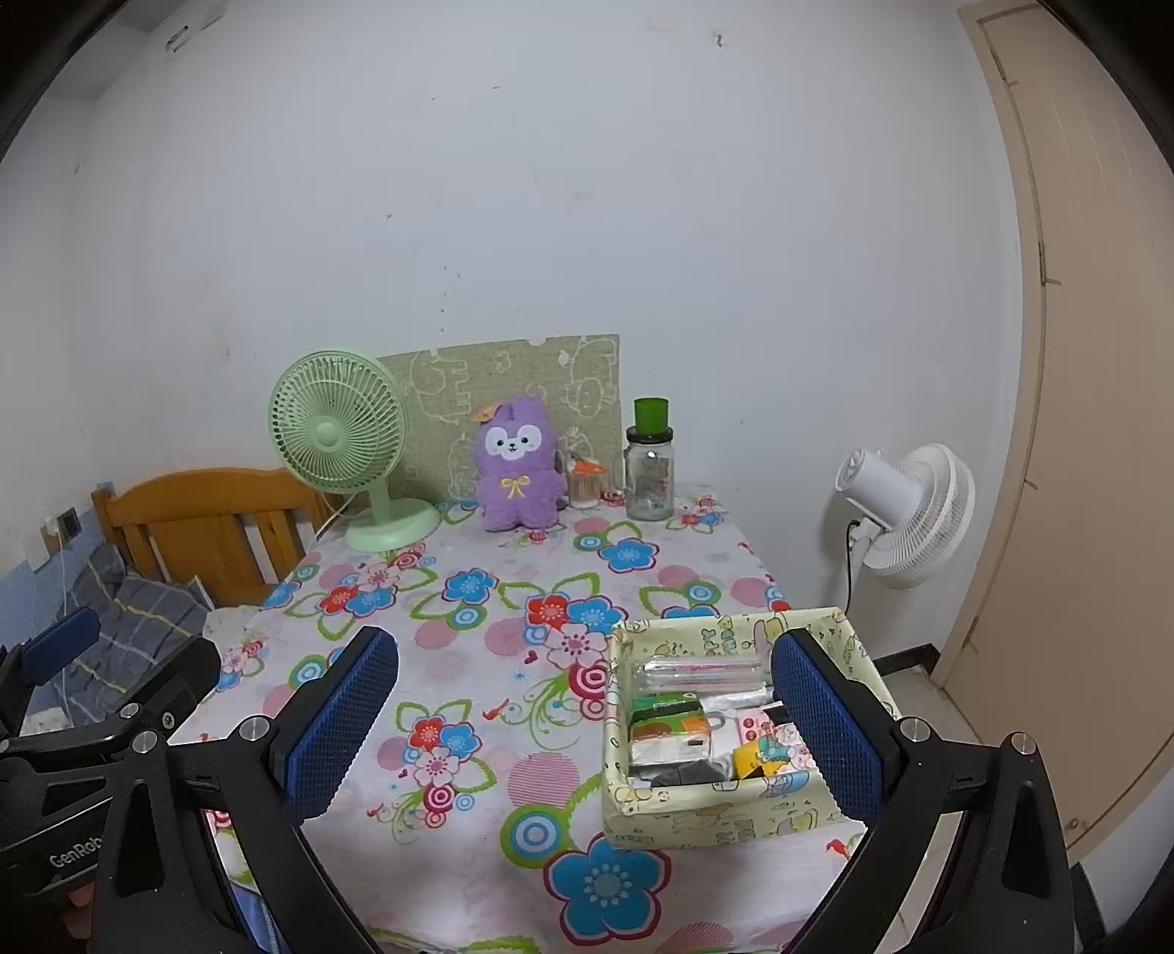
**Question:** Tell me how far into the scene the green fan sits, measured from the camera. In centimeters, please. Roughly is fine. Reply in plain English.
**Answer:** I'd say 54 cm.

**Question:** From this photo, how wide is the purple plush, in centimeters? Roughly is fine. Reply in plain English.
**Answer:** Around 12 cm, I'd say.

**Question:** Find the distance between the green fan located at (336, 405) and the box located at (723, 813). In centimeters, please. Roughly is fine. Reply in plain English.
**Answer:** I get 61 cm.

